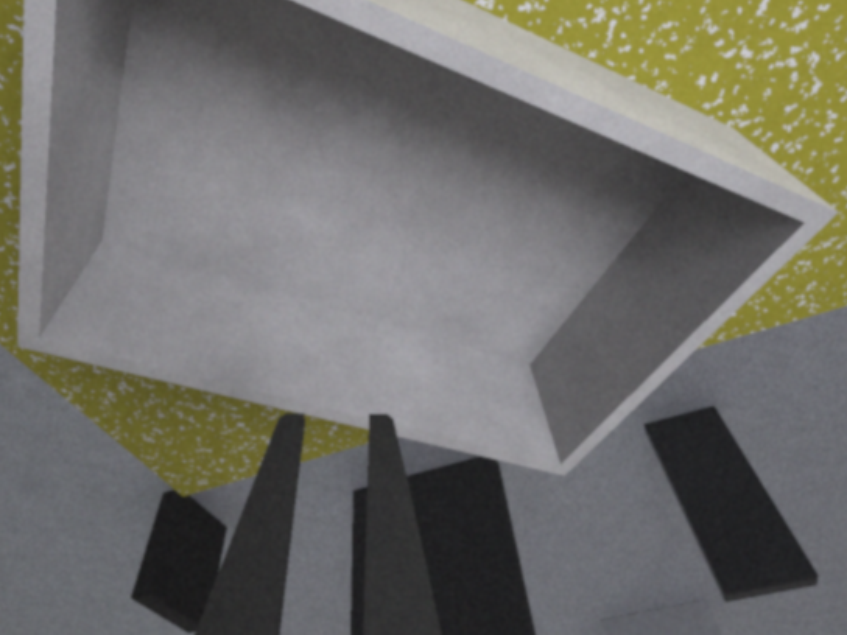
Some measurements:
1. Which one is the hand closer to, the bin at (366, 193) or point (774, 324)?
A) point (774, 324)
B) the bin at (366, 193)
B
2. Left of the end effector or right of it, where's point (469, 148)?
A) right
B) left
A
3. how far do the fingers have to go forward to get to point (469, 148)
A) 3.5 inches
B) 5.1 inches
B
